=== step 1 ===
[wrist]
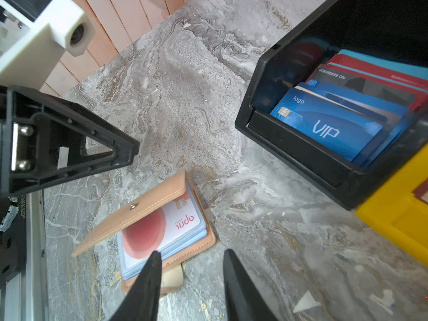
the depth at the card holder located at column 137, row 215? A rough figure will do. 14 cm.
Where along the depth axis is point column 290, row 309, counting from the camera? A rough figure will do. 15 cm.
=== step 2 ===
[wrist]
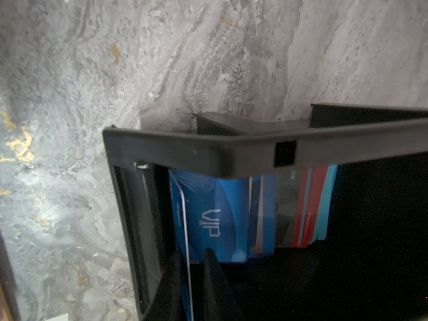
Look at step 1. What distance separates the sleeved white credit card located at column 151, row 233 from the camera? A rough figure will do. 18 cm.
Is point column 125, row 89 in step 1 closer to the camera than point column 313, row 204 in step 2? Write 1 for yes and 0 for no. 0
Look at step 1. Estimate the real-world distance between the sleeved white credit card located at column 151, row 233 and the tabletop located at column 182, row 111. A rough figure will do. 17 cm.
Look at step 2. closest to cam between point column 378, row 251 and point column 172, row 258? Point column 172, row 258.
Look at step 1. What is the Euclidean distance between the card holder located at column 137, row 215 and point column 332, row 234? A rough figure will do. 16 cm.
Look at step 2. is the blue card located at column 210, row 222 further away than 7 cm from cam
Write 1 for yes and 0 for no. 1
